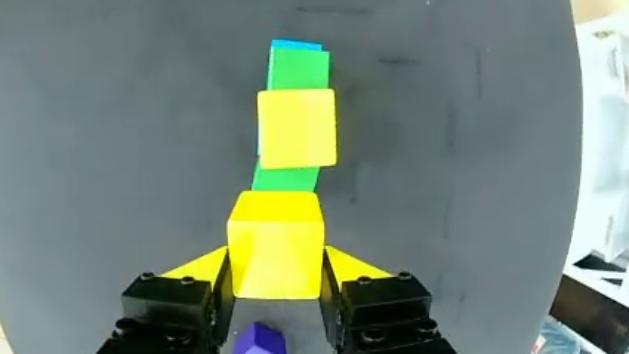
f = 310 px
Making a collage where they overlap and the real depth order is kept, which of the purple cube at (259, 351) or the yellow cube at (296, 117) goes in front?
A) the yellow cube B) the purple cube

A

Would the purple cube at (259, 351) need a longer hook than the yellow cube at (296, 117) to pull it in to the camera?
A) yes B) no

A

